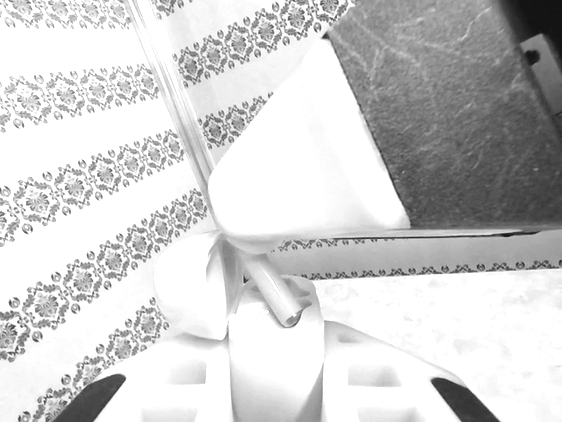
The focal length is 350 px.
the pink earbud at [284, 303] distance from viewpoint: 7 centimetres.
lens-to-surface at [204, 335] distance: 7 centimetres.
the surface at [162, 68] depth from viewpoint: 69 centimetres.
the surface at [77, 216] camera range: 53 centimetres.
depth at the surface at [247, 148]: 7 centimetres.
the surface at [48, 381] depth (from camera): 46 centimetres.
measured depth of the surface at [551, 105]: 6 centimetres.
